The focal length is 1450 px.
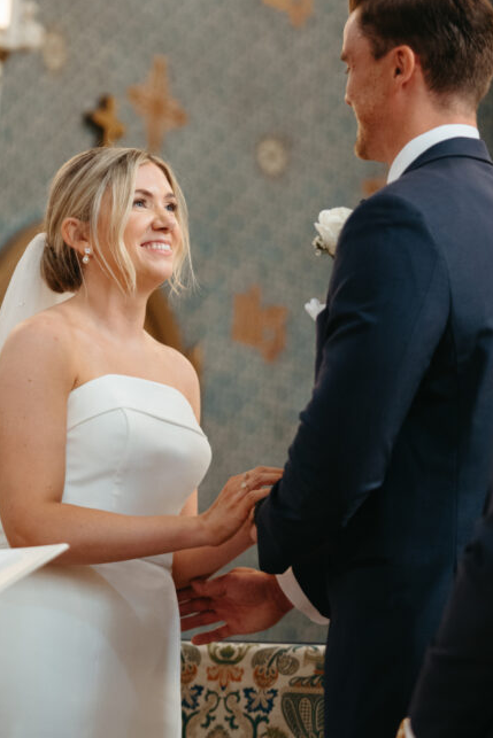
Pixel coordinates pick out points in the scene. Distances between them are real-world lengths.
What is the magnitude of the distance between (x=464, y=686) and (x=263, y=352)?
631 cm

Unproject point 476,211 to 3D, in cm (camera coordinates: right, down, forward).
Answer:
(42, -28, 261)

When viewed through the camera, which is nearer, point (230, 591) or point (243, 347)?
point (230, 591)

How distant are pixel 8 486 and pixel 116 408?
299 mm

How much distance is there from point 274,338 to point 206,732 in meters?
4.77

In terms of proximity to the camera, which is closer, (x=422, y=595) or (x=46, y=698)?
(x=422, y=595)

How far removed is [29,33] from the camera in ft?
22.2

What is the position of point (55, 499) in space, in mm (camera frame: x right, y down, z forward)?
(-400, 274, 3031)

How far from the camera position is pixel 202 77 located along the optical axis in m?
7.94

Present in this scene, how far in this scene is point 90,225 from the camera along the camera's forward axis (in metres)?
3.44

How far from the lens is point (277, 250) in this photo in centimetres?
817

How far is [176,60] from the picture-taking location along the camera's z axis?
7.84 m

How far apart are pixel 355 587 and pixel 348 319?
17.7 inches

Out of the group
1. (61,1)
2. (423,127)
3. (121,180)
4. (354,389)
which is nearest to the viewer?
(354,389)

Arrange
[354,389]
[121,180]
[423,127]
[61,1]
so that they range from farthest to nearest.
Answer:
[61,1]
[121,180]
[423,127]
[354,389]

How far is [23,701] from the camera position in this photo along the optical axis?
9.74ft

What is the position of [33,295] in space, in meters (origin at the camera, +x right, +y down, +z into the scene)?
(-0.54, -0.19, 3.64)

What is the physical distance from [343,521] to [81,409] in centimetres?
91

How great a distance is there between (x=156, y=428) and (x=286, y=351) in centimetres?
496

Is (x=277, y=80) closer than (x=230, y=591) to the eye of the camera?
No

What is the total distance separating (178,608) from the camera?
331 centimetres

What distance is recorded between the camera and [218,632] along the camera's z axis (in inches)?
135

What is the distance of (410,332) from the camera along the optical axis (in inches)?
94.7
